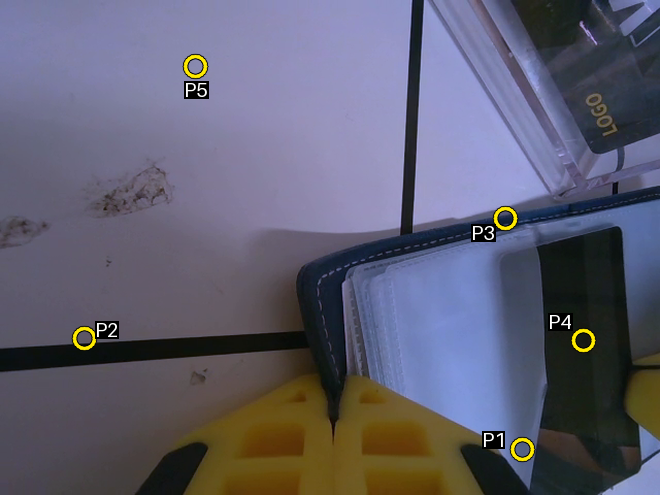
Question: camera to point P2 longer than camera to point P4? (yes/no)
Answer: no

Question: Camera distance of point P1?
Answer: about 11.4 cm

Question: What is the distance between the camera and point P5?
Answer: about 8.1 cm

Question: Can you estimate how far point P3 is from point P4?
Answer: about 5.1 cm

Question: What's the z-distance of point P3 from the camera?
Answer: about 11.4 cm

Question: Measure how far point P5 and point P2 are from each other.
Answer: about 5.6 cm

